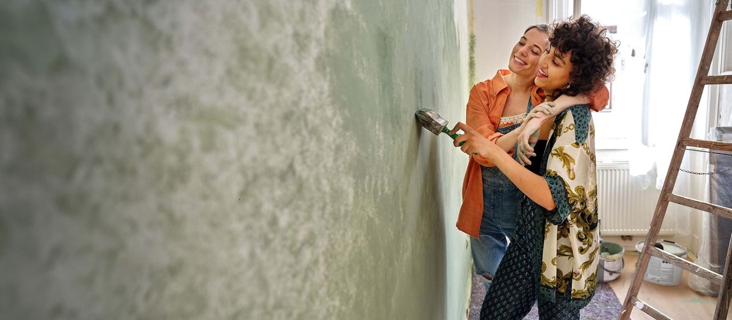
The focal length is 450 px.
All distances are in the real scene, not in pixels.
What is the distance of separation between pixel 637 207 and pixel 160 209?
13.3ft

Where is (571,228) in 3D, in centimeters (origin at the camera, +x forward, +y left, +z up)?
(134, -62, -21)

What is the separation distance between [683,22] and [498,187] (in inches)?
110

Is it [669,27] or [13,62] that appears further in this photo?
[669,27]

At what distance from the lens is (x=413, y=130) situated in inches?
43.4

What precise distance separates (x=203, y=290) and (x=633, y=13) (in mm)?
4043

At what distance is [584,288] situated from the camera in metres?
1.35

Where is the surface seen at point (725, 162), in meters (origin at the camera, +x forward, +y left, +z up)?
(2.85, -2.29, -0.02)

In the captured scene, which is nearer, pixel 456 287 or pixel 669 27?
pixel 456 287

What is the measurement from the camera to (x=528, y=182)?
1227 mm

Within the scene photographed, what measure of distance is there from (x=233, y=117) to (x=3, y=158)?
18 cm

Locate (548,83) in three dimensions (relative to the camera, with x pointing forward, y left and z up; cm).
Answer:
(137, -56, 24)

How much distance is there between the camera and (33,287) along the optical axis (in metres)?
0.22

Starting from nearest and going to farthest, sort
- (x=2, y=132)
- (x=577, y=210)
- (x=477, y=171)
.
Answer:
(x=2, y=132), (x=577, y=210), (x=477, y=171)

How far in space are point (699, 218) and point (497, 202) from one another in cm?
264

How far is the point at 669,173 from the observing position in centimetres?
219

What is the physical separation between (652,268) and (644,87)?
4.67 feet

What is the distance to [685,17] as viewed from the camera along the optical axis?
132 inches

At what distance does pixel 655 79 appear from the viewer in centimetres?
345

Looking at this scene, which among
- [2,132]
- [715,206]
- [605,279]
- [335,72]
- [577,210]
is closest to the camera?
[2,132]

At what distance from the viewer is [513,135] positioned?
1.44 meters

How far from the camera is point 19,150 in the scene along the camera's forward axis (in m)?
0.21

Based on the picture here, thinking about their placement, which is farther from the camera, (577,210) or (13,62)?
(577,210)
